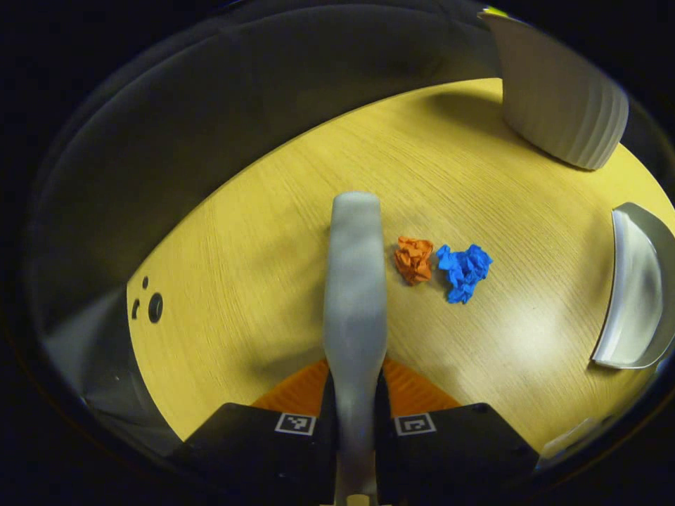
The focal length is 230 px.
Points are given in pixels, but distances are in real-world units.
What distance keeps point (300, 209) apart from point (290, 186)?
4.6 centimetres

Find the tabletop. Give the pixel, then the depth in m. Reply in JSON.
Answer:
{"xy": [240, 295], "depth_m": 0.214}

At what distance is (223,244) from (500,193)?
314mm

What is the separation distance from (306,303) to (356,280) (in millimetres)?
85

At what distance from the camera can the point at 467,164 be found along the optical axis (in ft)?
0.64

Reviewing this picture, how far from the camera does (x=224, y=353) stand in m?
0.19

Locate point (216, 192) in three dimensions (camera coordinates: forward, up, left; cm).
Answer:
(30.9, 11.0, 19.4)

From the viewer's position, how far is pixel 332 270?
4.99 inches

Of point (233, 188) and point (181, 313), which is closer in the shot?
point (181, 313)

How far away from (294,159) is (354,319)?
0.26m

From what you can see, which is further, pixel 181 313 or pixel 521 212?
pixel 181 313

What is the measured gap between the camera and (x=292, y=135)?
0.29 metres

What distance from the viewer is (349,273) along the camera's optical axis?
0.12m

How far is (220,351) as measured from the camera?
19.4cm

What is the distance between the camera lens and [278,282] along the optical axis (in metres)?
0.20

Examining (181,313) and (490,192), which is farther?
(181,313)

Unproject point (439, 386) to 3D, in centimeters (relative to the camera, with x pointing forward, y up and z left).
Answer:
(12.8, -11.3, -7.4)

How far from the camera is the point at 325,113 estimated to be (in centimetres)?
27.2
